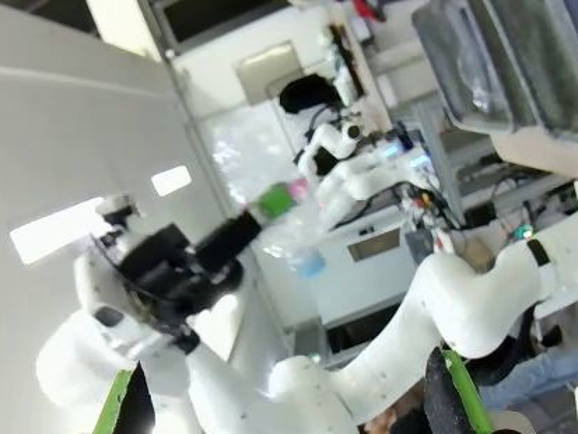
[INFO] lens-to-point (x=114, y=42) distance: 510 centimeters
[INFO] distance from point (x=220, y=95) to point (x=235, y=150): 69 centimeters
[INFO] point (x=433, y=273) z-depth: 85 centimeters
[INFO] camera-nearest of point (x=221, y=79) and point (x=72, y=349): Point (x=72, y=349)
[INFO] point (x=196, y=200) z-depth: 527 centimeters
